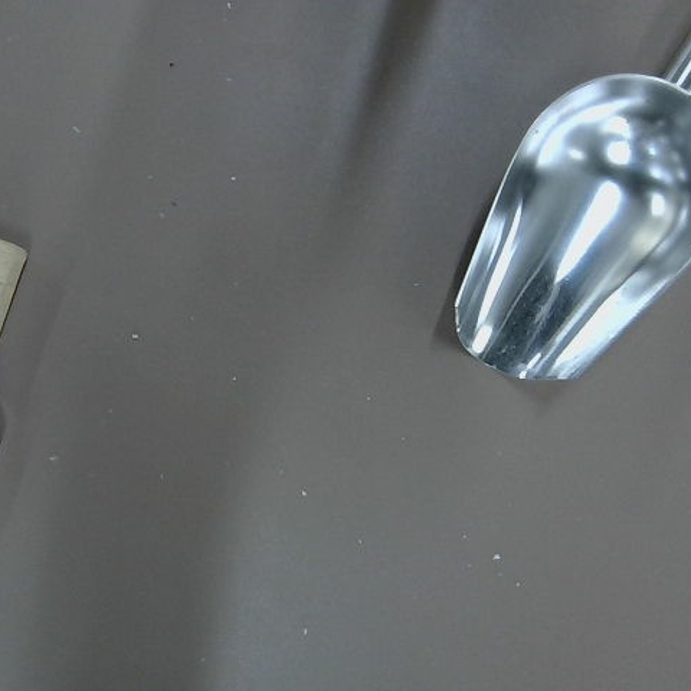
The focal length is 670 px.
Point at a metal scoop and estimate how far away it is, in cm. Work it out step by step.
Location: (613, 193)
Edge pixels: (540, 116), (689, 262)
Size in pixels = sqrt((689 - 540)^2 + (262 - 116)^2) = 209 px
True size: about 9.8 cm
Distance from the camera = focal length * true size / size in pixels = 670 * 9.8 / 209 = 31.4 cm
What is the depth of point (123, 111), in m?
0.348
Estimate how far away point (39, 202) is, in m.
0.346
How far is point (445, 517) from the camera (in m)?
0.341
